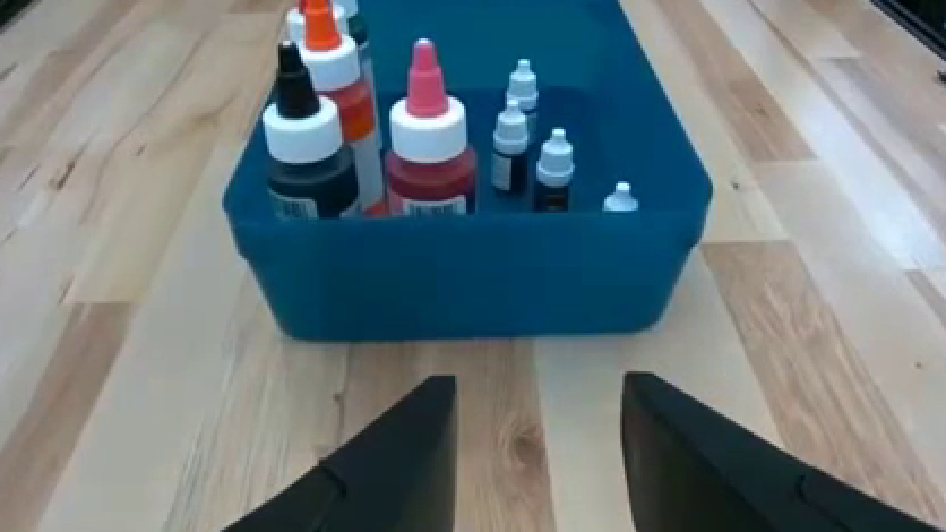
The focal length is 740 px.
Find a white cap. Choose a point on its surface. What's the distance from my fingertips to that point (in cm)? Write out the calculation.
Where the fingertips would meet: at (546, 411), depth ≈ 11.0 cm
White cap: at (304, 139), depth ≈ 26.3 cm
Ahead = object depth - fingertip depth = 26.3 - 11.0 = 15.3 cm
Right of the fingertips ≈ -7.2 cm
Down from the fingertips ≈ -7.1 cm
Total distance = √(ahead² + right² + down²) = √(15.3² + (-7.2)² + (-7.1)²) = 18.3 cm
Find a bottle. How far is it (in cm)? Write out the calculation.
Position in the image: (431, 159)
Edges: (432, 46), (432, 211)
Apparent size = 211 - 46 = 165 px
Actual size ≈ 5.9 cm
Distance from the camera = focal length · actual size / apparent size = 740 · 5.9 / 165 = 26.5 cm
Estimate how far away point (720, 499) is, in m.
0.071
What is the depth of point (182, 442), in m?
0.276
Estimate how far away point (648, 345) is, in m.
0.312
